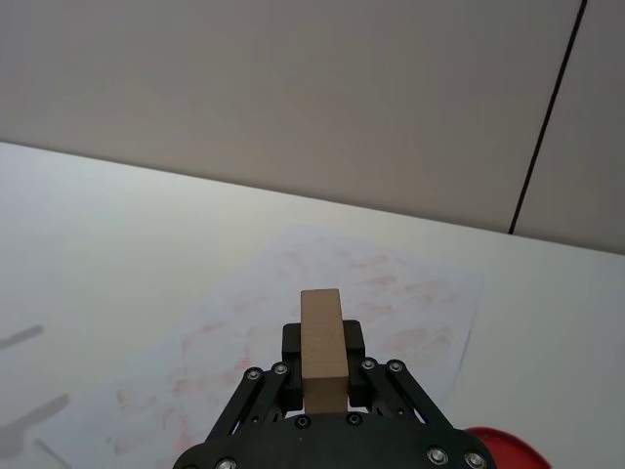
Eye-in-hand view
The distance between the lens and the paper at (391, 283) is fourteen inches.
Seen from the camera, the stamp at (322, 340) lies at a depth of six inches.
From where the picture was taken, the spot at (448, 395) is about ten inches away.
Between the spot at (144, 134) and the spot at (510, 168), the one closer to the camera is the spot at (510, 168).
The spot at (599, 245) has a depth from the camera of sixteen inches.
